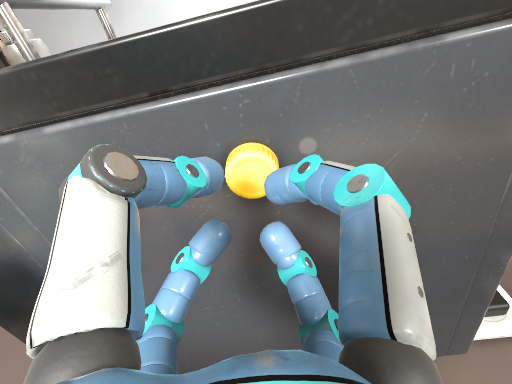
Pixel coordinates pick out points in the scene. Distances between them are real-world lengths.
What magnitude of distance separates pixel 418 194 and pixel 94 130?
19.8 cm

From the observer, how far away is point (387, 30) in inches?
4.81

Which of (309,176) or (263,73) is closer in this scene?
(309,176)

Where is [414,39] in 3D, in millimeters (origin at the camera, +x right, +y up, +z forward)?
(77, 74, 129)

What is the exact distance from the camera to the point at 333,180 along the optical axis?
0.078 m

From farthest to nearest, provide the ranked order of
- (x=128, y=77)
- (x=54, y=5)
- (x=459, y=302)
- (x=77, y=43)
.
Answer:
(x=77, y=43) → (x=459, y=302) → (x=54, y=5) → (x=128, y=77)

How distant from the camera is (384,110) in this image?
0.462ft

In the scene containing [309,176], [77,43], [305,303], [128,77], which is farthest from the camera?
[77,43]

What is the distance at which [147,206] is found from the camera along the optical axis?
0.252 ft

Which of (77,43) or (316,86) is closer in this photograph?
(316,86)

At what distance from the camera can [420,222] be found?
184mm

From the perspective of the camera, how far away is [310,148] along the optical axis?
15.3 centimetres

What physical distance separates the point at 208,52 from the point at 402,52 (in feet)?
0.302

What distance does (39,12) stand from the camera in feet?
1.122

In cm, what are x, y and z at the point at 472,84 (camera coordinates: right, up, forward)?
(10.9, 5.4, 13.4)

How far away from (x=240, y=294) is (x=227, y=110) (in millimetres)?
158

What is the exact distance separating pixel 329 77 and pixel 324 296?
0.340 feet

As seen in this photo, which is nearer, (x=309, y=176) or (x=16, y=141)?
(x=309, y=176)

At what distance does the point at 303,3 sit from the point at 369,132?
7.2 centimetres

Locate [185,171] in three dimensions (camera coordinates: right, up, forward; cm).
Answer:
(-2.3, 0.7, 8.8)

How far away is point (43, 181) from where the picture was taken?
0.542ft

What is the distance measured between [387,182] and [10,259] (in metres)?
0.267

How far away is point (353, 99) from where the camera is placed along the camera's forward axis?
0.138m
